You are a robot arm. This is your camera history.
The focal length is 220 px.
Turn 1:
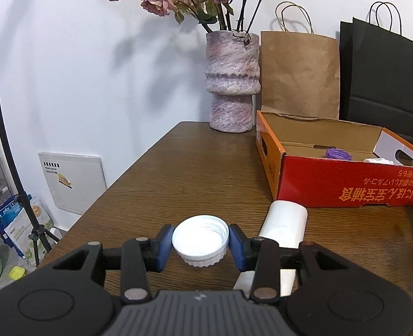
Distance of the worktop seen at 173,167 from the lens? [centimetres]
36.6
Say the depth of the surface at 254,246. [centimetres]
10.4
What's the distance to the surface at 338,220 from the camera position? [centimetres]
23.5
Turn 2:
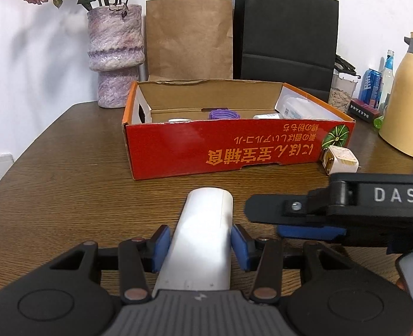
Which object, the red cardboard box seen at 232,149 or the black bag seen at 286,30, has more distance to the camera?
black bag
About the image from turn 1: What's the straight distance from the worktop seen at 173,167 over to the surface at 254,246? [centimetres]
27.6
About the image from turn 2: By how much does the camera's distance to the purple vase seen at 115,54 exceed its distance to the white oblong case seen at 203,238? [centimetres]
26.0
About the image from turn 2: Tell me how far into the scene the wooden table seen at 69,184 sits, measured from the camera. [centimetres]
23.7
